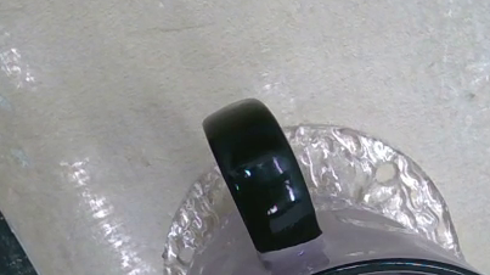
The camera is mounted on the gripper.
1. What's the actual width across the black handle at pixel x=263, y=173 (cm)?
1.5 cm
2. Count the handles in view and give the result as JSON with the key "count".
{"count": 1}
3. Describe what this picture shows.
A greyish, translucent container with a glossy black handle is seen from close up, with a clear, rippled round piece around it on a pale surface.
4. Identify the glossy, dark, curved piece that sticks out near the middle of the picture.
It is a black handle.
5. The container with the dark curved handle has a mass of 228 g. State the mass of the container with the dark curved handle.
The container has a mass of 228 g.
